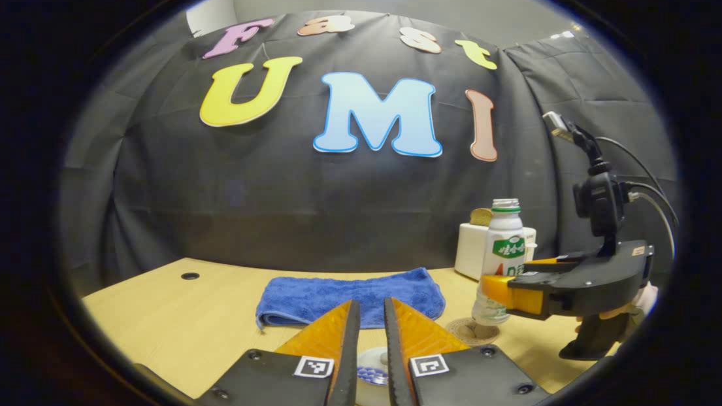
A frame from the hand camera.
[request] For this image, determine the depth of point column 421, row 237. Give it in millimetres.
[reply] Estimated at 607 mm.
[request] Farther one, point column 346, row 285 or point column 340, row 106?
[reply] Point column 340, row 106, I'd say.
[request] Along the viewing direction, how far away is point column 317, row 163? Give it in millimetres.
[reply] Roughly 564 mm.
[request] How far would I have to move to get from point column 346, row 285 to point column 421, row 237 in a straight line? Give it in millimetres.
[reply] roughly 296 mm
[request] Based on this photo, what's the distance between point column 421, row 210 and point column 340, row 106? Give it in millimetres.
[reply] The distance is about 427 mm.
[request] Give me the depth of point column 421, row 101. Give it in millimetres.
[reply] Around 588 mm.
